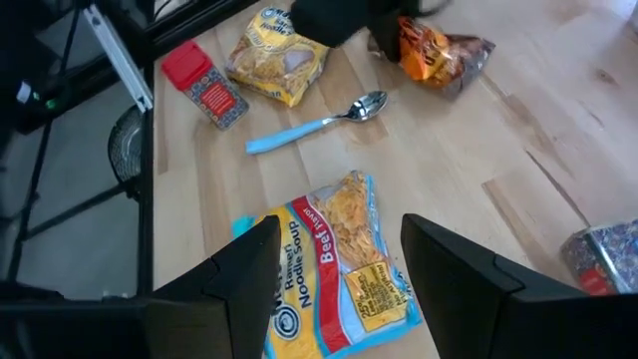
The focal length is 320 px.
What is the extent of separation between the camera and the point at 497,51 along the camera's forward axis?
304 mm

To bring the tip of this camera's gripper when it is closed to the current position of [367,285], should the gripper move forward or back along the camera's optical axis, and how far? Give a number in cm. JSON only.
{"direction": "forward", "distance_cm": 10.3}

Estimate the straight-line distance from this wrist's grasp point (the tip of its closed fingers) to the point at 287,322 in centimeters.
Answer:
14.5

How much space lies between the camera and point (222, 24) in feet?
1.64

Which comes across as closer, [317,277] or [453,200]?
[317,277]

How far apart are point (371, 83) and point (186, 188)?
9.21 inches

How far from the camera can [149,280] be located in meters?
0.33

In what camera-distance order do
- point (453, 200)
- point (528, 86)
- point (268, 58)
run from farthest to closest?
point (268, 58) > point (528, 86) > point (453, 200)

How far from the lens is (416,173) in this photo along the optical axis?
0.914 feet

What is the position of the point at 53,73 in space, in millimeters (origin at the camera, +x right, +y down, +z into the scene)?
(-479, -190, 584)

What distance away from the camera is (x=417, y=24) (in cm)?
30.0

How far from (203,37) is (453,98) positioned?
39.3 centimetres

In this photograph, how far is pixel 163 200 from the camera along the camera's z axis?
370mm

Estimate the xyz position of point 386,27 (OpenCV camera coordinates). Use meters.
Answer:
(0.062, -0.135, 0.291)

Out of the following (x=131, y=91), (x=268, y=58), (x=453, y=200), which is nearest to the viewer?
(x=453, y=200)

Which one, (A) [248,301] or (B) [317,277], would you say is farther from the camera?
(B) [317,277]

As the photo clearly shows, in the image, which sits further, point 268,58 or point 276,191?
point 268,58

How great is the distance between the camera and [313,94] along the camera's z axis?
363mm

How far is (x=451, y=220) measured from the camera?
250 millimetres

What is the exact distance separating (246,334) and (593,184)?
0.26 m

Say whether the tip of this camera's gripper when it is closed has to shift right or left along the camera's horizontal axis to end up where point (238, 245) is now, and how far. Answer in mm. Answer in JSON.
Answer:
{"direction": "left", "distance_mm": 30}

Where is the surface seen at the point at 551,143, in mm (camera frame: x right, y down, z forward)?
(182, -27, 249)

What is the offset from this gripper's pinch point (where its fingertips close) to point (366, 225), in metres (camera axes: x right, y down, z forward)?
(0.024, 0.016, 0.122)

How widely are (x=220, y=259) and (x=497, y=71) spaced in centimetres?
31.2

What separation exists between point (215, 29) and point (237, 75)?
0.563 feet

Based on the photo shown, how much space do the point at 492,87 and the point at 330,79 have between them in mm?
164

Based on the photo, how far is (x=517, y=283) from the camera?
0.06 m
